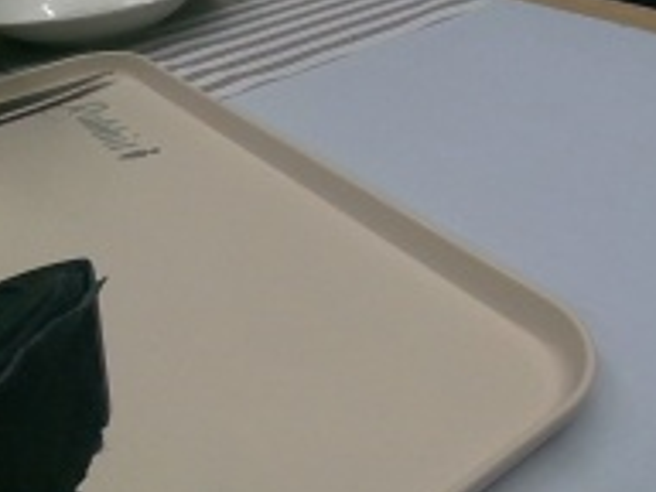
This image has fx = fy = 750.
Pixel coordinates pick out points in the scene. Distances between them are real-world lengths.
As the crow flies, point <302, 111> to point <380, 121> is two inches.
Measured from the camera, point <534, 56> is eighteen inches away.
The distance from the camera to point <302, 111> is sixteen inches.
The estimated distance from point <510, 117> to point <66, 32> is eleven inches.
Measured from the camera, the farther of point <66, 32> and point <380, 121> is point <66, 32>.
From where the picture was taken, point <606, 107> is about fifteen inches away.
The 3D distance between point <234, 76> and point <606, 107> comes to nine inches.
